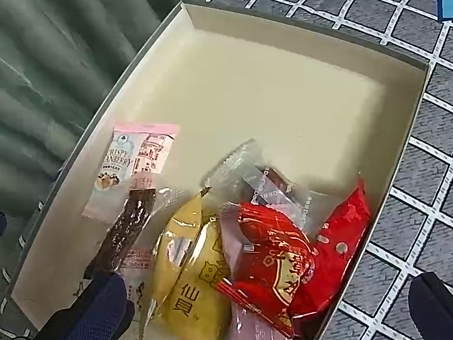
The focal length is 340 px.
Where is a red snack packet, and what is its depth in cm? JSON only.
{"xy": [341, 235], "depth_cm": 17.4}
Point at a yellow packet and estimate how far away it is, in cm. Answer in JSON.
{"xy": [196, 313], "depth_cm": 18.1}
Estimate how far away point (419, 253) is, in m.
0.189
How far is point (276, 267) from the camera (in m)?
0.154
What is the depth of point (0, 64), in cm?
40.5
